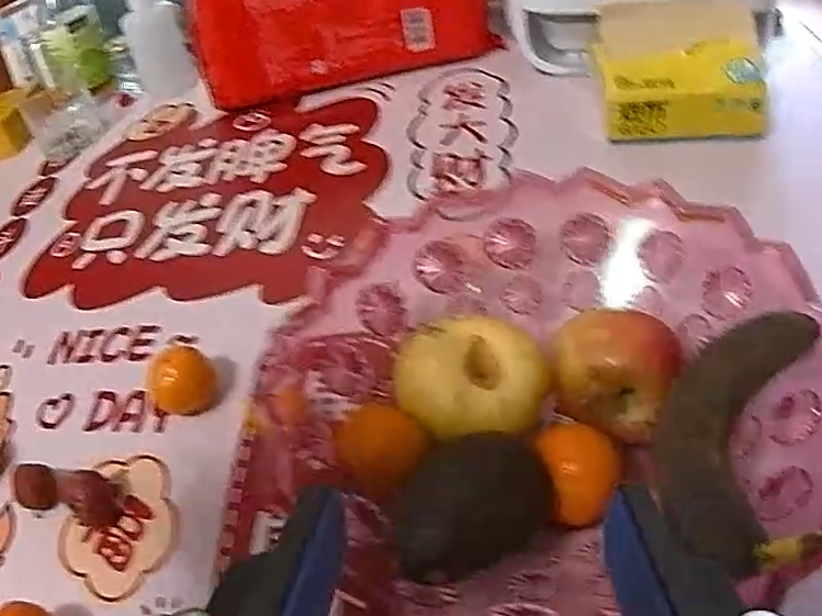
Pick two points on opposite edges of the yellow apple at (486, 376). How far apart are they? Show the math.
True span ≈ 7.1 cm
Endpoints: (394, 382), (549, 372)
Apparent span = √((549 − 394)² + (382 − 372)²) = 155 px
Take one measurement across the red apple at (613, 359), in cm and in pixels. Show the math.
True span ≈ 5.5 cm
Endpoints: (586, 421), (635, 312)
Apparent span = √((635 − 586)² + (421 − 312)²) = 120 px
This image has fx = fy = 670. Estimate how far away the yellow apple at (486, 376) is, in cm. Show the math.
Depth = focal length × true span ÷ apparent span = 670 × 7.1 ÷ 155 = 30.7 cm
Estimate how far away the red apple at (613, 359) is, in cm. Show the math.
Depth = focal length × true span ÷ apparent span = 670 × 5.5 ÷ 120 = 30.7 cm
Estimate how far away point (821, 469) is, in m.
0.250
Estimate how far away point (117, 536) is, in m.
0.319
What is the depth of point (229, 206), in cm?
50.9
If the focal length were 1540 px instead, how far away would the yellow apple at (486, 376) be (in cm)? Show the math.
Depth = focal length × true span ÷ apparent span = 1540 × 7.1 ÷ 155 = 70.5 cm
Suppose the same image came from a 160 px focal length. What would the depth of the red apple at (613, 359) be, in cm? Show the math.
Depth = focal length × true span ÷ apparent span = 160 × 5.5 ÷ 120 = 7.3 cm
